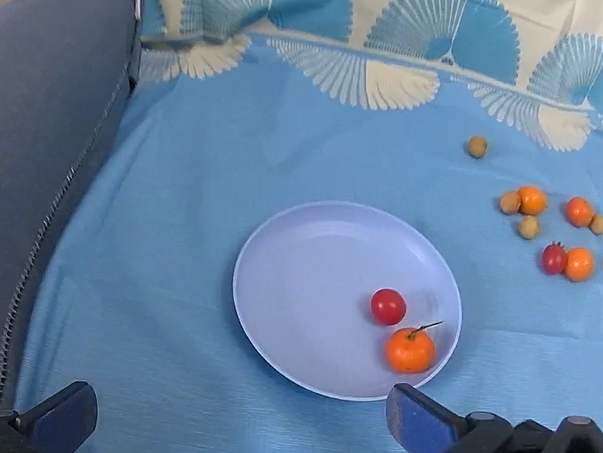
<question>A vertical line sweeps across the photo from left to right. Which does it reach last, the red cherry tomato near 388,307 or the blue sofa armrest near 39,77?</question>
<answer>the red cherry tomato</answer>
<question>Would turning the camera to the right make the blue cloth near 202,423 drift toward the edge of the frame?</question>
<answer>yes</answer>
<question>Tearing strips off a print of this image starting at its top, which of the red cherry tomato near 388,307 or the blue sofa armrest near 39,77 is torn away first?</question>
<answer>the blue sofa armrest</answer>
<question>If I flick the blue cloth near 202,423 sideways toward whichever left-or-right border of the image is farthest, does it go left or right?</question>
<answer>right</answer>
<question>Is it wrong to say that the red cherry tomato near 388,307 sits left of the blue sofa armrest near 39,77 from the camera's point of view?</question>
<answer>yes</answer>
